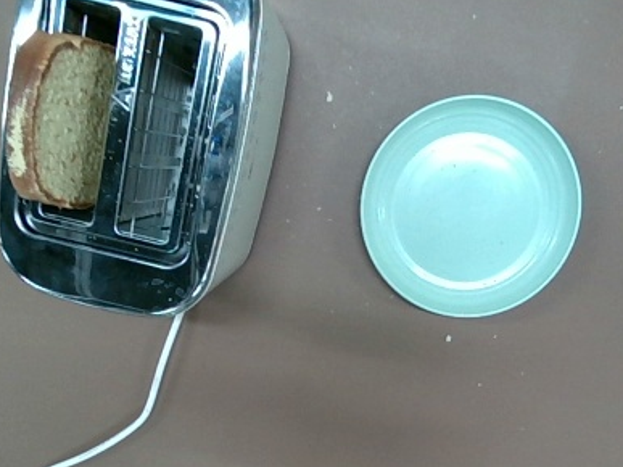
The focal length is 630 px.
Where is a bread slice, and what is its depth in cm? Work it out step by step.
Pixel: (63, 76)
Endpoints: (45, 201), (68, 34)
Apparent size = √((68 - 45)² + (201 - 34)²) = 169 px
Actual size ≈ 10.0 cm
Distance = focal length · actual size / apparent size = 630 · 10.0 / 169 = 37.3 cm
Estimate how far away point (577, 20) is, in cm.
54.1
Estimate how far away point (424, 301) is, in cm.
58.9
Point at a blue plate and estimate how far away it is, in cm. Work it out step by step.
Pixel: (470, 192)
Endpoints: (470, 95), (470, 316)
Apparent size = 316 - 95 = 221 px
Actual size ≈ 19.8 cm
Distance = focal length · actual size / apparent size = 630 · 19.8 / 221 = 56.4 cm
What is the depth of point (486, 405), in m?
0.631
